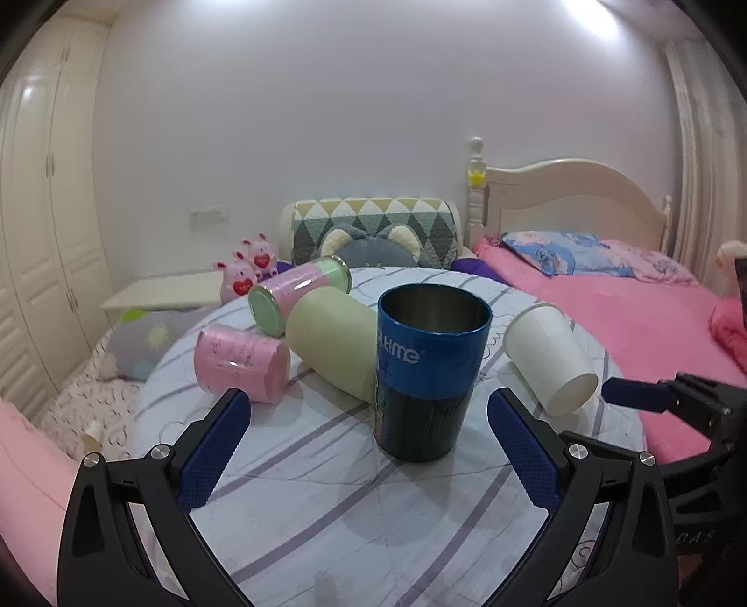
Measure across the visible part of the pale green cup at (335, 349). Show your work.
Physical size ≈ 7.3 cm
Edge pixels: (319, 374), (366, 306)
Size in the image = √((366 - 319)² + (374 - 306)²) = 83 px
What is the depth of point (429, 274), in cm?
51.8
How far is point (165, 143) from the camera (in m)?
1.06
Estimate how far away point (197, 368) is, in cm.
20.3
